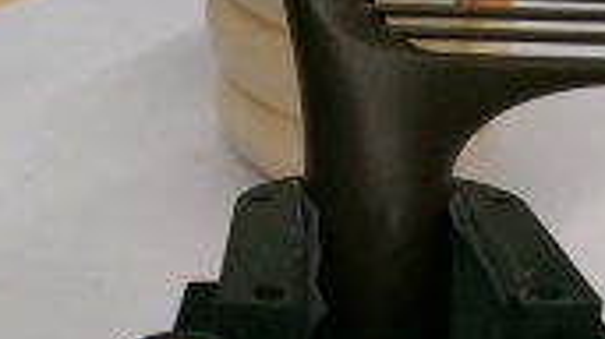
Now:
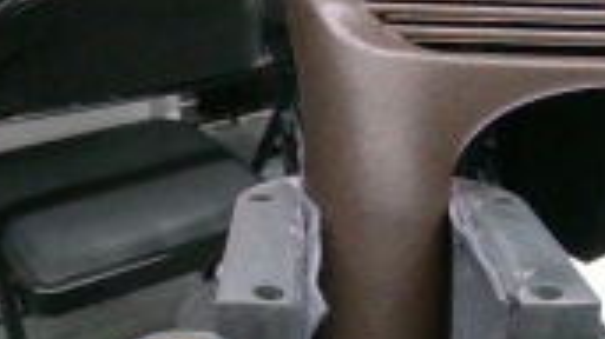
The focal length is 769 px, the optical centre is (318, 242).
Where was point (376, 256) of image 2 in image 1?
moved
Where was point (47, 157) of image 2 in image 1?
out of view
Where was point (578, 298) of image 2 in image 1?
on the gripper
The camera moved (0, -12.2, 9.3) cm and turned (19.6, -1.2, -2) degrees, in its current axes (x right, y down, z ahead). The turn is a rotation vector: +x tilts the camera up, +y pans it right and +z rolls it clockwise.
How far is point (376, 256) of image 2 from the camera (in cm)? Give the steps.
Match in image 1: it moved, so can't triangulate
Depth by eye: about 10.0 cm
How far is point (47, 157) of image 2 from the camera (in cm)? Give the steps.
Match in image 1: out of view, so can't triangulate
Depth by eye: about 115.5 cm
